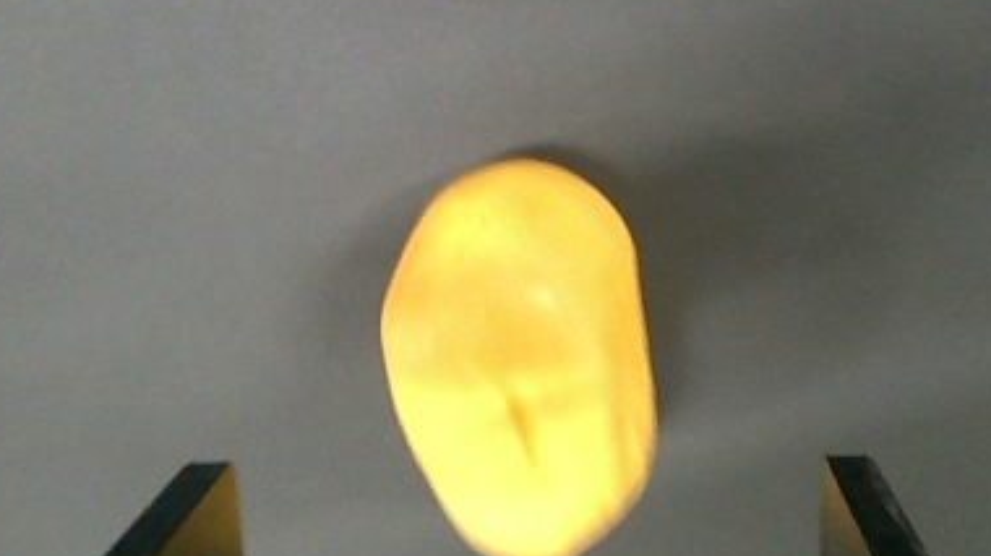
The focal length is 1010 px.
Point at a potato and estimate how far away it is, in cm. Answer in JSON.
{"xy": [520, 361], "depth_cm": 20.7}
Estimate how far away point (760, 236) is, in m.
0.25
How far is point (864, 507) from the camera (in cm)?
13.1
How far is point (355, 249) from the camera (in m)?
0.25
